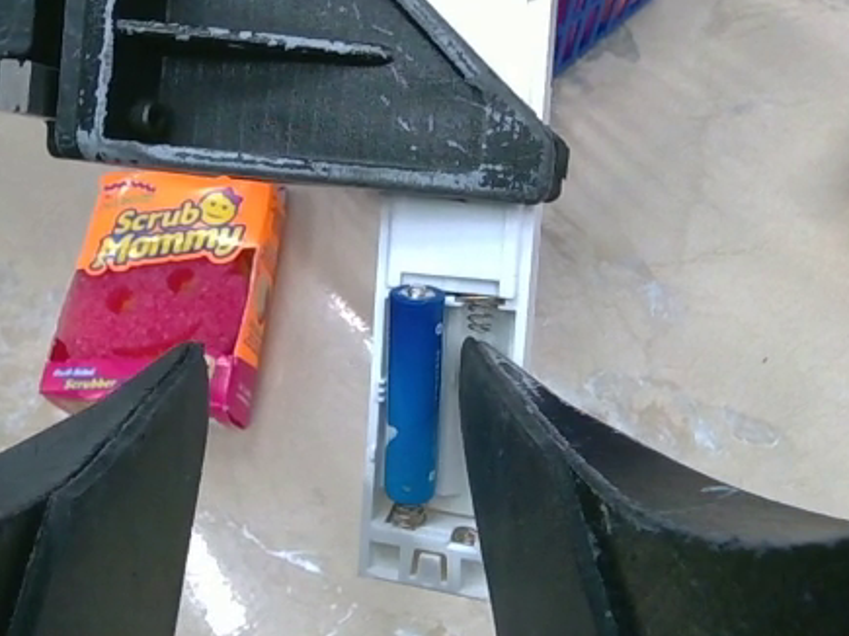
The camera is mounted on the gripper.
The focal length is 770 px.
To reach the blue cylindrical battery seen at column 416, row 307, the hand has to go right.
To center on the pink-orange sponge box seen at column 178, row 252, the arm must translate left.
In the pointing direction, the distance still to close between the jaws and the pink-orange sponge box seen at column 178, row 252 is 189 mm.
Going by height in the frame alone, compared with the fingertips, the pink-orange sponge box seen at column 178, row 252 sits higher.
